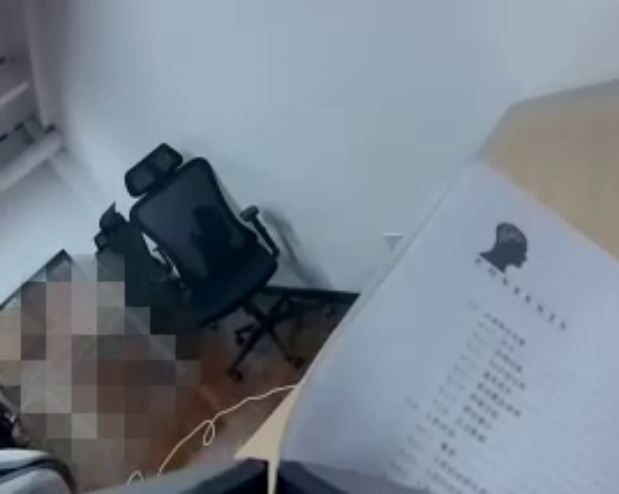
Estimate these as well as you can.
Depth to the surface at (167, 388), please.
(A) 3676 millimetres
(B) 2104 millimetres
(B) 2104 millimetres
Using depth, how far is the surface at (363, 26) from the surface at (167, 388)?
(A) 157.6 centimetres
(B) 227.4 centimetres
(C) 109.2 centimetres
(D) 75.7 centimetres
(B) 227.4 centimetres
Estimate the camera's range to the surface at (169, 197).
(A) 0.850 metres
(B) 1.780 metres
(B) 1.780 metres
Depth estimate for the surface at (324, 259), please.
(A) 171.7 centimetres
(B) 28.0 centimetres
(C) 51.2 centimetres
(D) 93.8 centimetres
(A) 171.7 centimetres
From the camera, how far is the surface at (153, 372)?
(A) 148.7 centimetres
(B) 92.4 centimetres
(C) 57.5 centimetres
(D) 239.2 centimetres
(D) 239.2 centimetres
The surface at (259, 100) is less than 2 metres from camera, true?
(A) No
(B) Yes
(B) Yes
